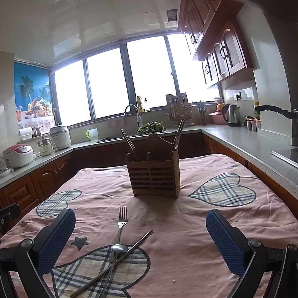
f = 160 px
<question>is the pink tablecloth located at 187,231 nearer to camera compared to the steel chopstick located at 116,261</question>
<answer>Nope.</answer>
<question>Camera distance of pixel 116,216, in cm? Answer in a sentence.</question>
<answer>The estimated depth of pixel 116,216 from the camera is 38.9 cm.</answer>
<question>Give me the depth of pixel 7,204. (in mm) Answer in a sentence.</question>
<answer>Seen from the camera, pixel 7,204 lies at a depth of 715 mm.</answer>
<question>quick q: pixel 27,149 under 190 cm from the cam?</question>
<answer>Yep.</answer>
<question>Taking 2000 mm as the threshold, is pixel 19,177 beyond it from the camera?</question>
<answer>Nope.</answer>
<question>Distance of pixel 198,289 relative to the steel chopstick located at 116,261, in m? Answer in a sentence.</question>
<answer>A straight line from the steel chopstick located at 116,261 to pixel 198,289 would be 0.156 m long.</answer>
